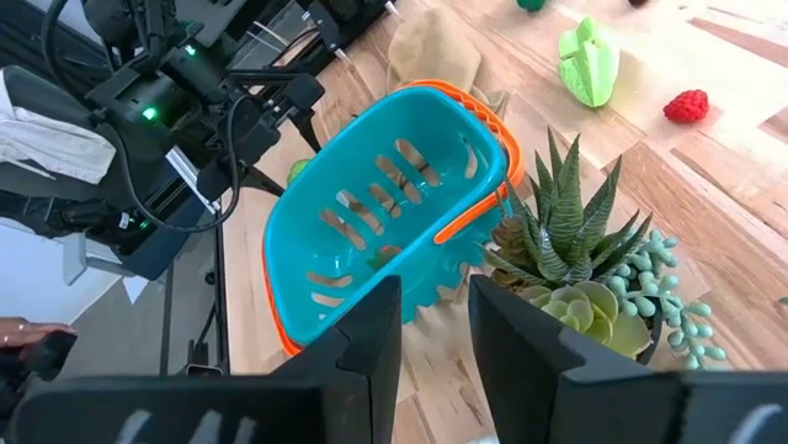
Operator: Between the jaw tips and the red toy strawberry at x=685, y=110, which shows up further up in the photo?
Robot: the red toy strawberry at x=685, y=110
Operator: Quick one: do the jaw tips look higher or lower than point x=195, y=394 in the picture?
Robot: higher
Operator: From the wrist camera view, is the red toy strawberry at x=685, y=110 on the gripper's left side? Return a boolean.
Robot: false
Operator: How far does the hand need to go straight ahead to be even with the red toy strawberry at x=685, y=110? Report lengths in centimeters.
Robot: 20.6 cm
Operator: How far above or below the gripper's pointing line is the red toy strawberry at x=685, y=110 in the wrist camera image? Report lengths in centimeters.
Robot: up by 3.1 cm
